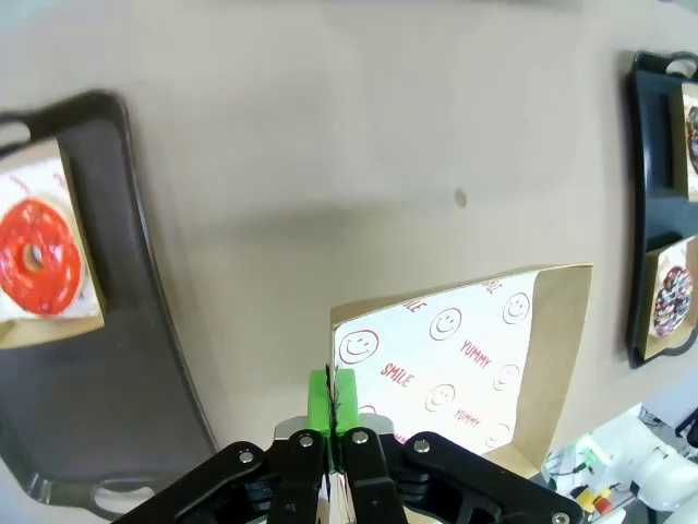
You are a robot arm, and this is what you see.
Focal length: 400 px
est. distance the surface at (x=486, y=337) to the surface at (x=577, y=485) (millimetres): 800
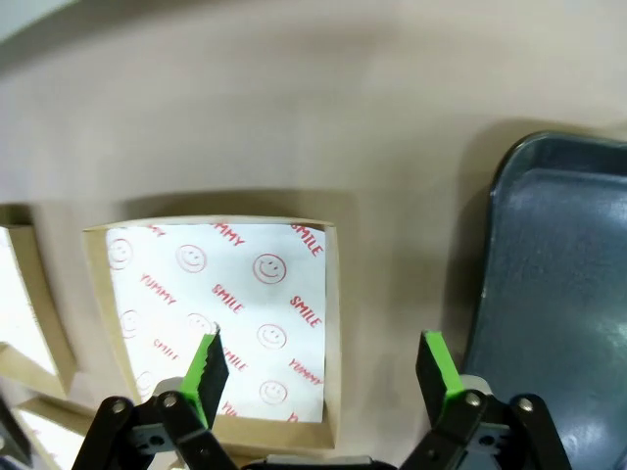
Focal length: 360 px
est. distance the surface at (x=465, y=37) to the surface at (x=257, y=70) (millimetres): 100
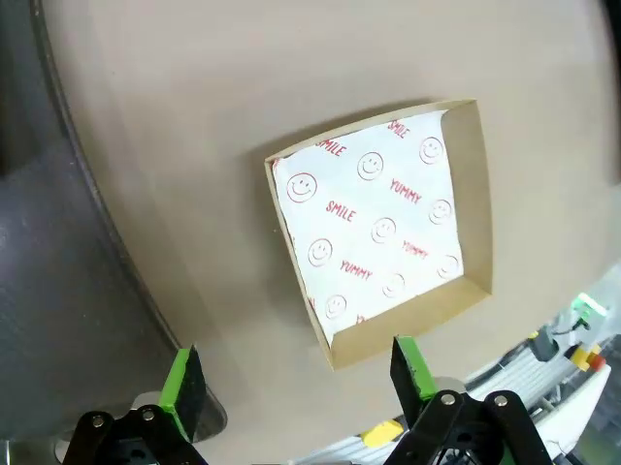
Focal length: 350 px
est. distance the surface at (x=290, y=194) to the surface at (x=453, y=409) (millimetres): 136
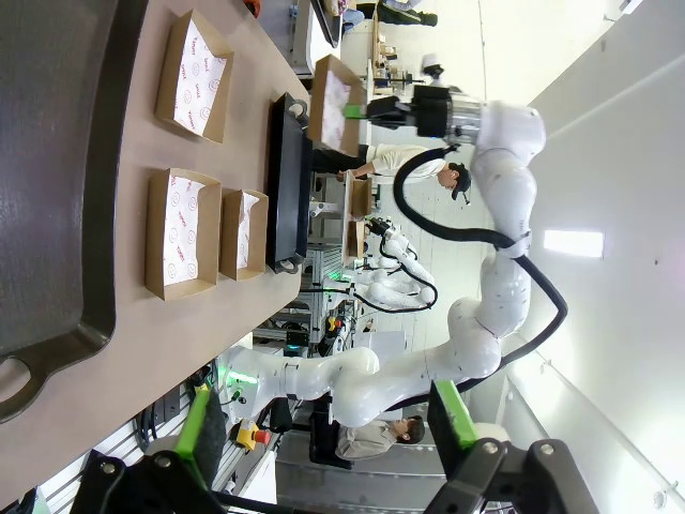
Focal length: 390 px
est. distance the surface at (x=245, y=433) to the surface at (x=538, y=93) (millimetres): 4196
